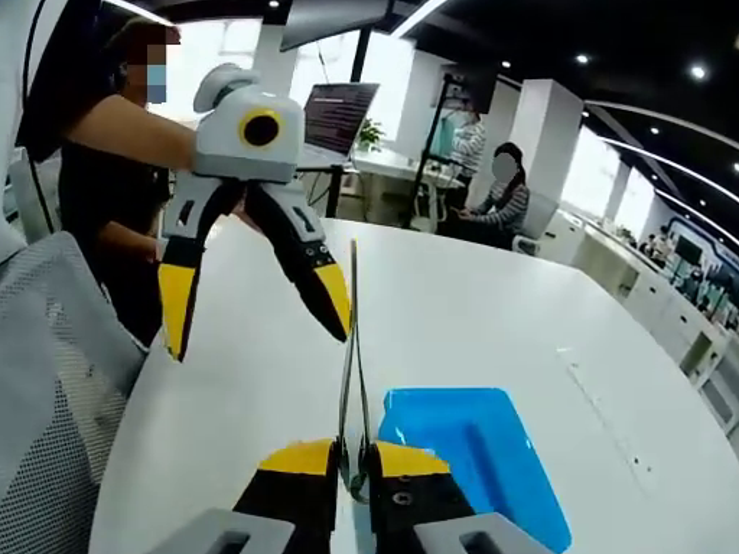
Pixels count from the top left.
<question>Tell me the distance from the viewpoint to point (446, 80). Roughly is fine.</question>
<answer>64 in</answer>
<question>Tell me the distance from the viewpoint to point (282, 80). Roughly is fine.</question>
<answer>138 in</answer>
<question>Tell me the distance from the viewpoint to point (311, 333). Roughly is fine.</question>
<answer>14 in</answer>
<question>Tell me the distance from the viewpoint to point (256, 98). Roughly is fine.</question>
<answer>6 in</answer>
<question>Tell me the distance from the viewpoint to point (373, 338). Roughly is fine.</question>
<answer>14 in</answer>
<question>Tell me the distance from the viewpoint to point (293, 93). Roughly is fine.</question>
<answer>142 in</answer>
